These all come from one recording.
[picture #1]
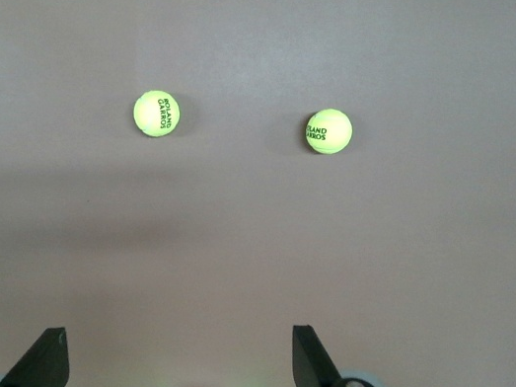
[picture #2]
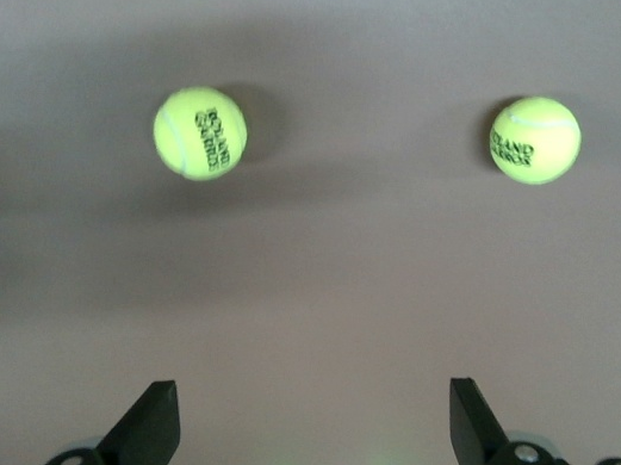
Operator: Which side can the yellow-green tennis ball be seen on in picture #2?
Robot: left
